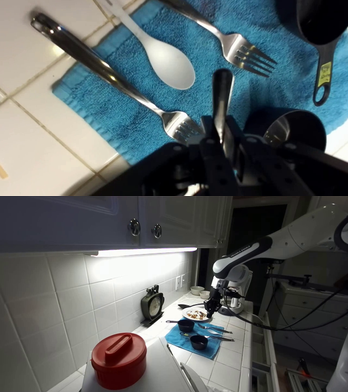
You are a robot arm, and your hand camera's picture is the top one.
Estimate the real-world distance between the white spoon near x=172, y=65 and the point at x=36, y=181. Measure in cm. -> Approximately 18 cm.
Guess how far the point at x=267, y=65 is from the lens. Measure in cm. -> Approximately 26 cm.
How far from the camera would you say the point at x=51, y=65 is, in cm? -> Approximately 21 cm.
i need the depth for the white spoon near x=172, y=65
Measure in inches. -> Approximately 9 in.
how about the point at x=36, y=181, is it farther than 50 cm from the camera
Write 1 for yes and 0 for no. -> 0
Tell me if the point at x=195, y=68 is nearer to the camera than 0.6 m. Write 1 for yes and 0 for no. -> 1
